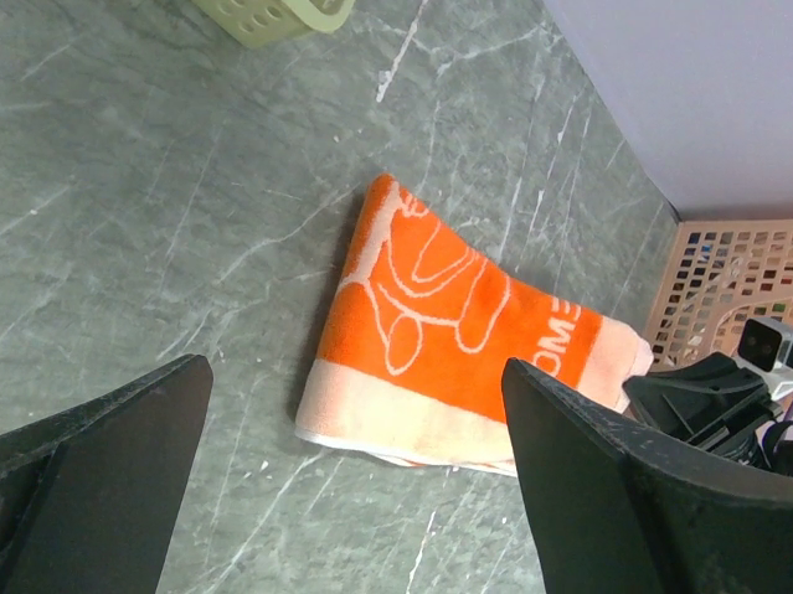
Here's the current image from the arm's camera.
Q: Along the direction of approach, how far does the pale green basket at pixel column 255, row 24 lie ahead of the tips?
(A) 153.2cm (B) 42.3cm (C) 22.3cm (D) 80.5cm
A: (C)
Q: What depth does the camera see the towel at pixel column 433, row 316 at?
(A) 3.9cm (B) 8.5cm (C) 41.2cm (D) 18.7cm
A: (C)
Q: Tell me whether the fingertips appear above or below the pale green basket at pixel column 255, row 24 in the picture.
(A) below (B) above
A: (A)
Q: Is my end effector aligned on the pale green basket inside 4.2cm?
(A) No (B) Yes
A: (A)
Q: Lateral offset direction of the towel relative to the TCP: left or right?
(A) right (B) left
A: (A)
